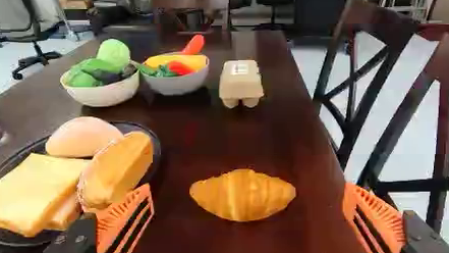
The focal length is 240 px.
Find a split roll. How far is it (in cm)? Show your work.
Location: (116, 170)
Opposite edges: (80, 205), (149, 137)
Span in pixels = sqrt((149 - 80)^2 + (205 - 137)^2) = 97 px
Physical span ≈ 12.8 cm
Distance = focal length * physical span / span in pixels = 240 * 12.8 / 97 = 31.7 cm
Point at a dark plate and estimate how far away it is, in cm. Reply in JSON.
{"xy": [4, 235], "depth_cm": 29.5}
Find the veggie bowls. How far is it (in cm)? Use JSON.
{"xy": [103, 93], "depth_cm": 52.0}
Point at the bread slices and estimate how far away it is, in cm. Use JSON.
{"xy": [25, 194], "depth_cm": 31.3}
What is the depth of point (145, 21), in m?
2.48
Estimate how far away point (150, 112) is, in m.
0.55
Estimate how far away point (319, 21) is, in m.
3.03
